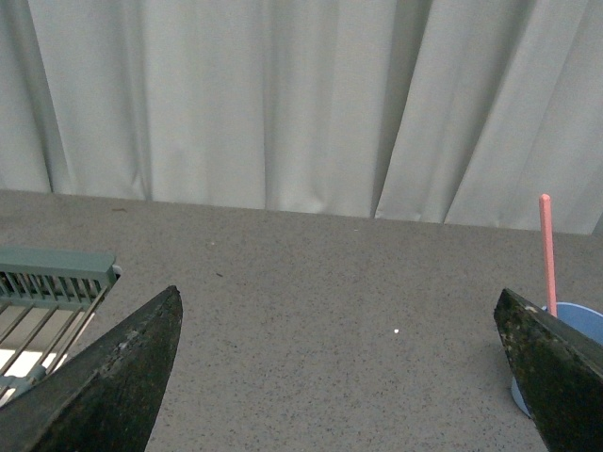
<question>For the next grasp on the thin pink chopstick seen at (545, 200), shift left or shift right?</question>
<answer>right</answer>
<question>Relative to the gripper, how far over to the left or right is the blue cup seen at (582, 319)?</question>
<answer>right by 26.4 cm</answer>
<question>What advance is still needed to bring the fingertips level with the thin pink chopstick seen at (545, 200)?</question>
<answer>roughly 19.8 cm</answer>
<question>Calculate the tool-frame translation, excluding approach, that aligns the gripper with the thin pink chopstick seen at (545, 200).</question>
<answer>right by 19.0 cm, down by 6.3 cm</answer>
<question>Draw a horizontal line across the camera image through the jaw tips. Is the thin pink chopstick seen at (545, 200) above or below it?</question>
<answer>above</answer>
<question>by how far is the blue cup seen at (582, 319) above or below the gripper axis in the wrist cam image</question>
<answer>down by 18.9 cm</answer>
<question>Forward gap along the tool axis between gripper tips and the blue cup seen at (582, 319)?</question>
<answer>roughly 19.2 cm</answer>
